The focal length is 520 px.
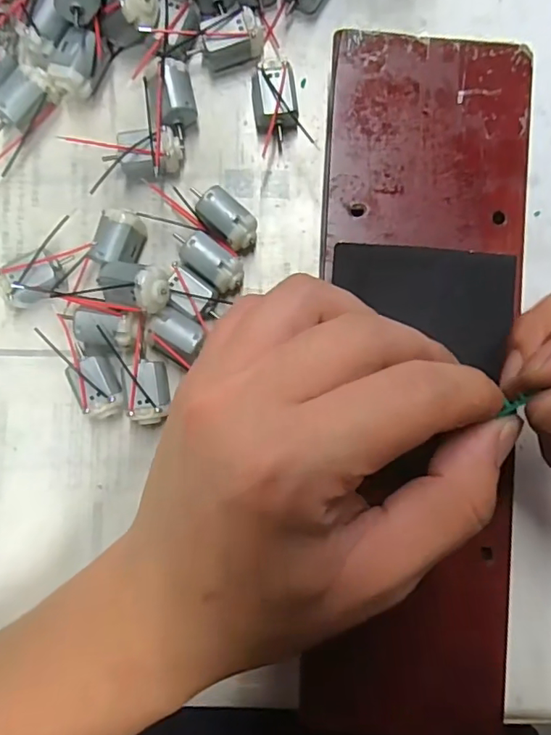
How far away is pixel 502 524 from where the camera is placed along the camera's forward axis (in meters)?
0.217

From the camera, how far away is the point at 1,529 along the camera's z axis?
0.239m

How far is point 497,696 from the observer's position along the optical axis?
21.4 cm

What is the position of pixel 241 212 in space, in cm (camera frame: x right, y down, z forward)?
(-1.5, -6.9, 23.1)

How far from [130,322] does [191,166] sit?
0.081 m

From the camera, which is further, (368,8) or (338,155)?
(368,8)

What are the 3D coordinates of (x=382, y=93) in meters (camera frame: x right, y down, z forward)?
(0.046, -0.117, 0.223)

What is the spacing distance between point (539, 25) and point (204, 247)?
0.630ft

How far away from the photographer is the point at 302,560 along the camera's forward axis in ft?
0.428

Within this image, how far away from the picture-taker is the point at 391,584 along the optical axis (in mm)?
143

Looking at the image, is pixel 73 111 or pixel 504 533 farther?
pixel 73 111

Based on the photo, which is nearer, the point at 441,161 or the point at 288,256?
the point at 441,161

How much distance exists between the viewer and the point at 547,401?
0.142 meters

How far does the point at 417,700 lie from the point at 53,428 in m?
0.195

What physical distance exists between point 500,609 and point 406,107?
0.215 m

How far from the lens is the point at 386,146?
0.222 meters

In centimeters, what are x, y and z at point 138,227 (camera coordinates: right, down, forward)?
(-6.2, -6.3, 23.4)

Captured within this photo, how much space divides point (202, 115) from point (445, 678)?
271 mm

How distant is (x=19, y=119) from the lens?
23.3 cm

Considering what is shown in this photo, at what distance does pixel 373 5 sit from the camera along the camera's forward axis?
0.251 meters

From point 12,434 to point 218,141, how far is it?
16.8 centimetres
